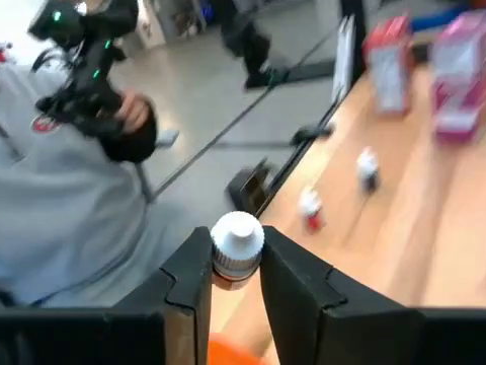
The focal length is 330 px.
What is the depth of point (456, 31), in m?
0.331
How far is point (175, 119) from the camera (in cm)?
370.4
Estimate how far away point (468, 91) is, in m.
0.340
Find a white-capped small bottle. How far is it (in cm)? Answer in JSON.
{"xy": [236, 231], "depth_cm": 9.4}
